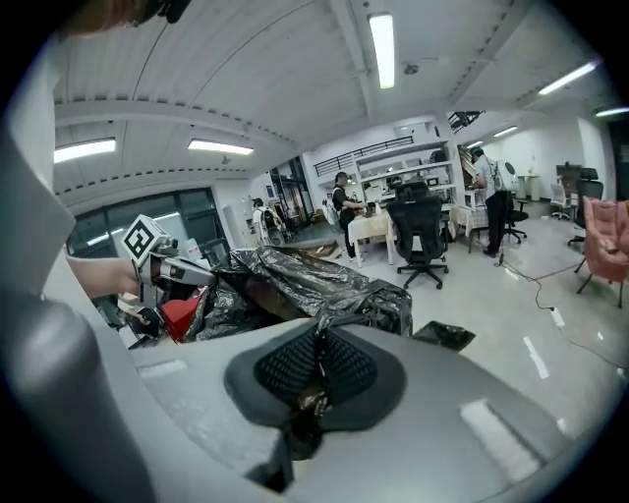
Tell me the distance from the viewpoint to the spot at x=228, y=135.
Roughly 2.030 meters from the viewpoint.
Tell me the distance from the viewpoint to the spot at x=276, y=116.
Roughly 2.011 meters from the viewpoint.
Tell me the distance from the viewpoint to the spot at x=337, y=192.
Roughly 2.366 meters from the viewpoint.
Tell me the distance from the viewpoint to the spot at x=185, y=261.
Roughly 0.248 meters from the viewpoint.
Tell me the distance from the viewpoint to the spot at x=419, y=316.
Roughly 1.123 meters from the viewpoint.
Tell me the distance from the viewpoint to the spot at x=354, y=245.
Roughly 2.310 meters from the viewpoint.
